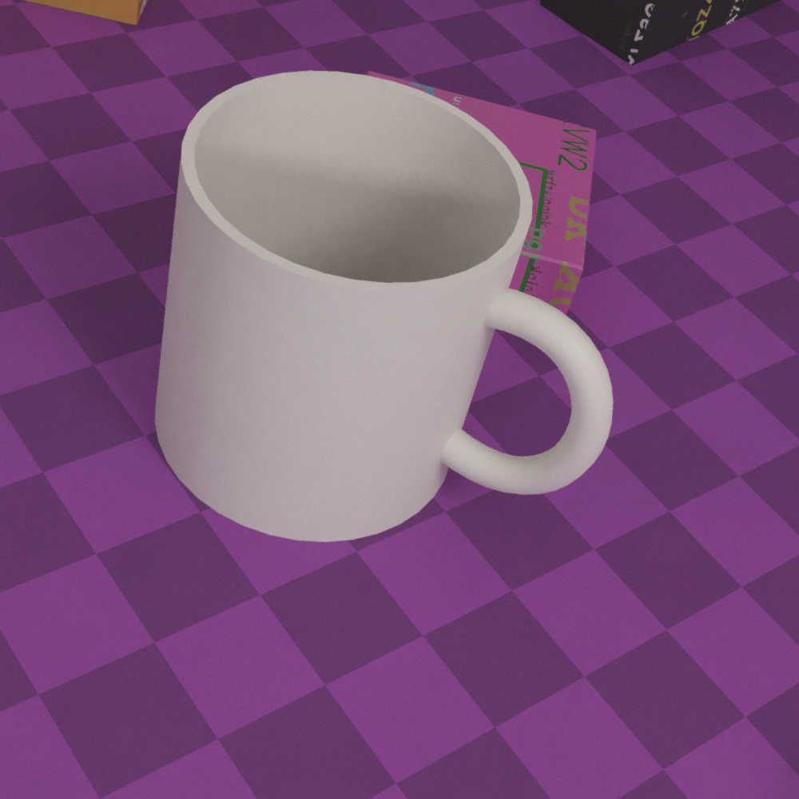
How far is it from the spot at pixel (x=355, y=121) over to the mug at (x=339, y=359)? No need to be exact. approximately 81 mm
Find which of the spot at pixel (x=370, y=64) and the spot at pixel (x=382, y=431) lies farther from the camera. the spot at pixel (x=370, y=64)
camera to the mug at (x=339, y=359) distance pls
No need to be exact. approximately 311 mm
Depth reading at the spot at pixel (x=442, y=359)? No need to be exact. approximately 322 mm
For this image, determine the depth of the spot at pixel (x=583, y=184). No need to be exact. approximately 447 mm
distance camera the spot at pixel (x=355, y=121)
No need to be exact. approximately 361 mm
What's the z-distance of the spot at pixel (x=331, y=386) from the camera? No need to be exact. approximately 317 mm
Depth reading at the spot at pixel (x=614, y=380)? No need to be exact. approximately 424 mm
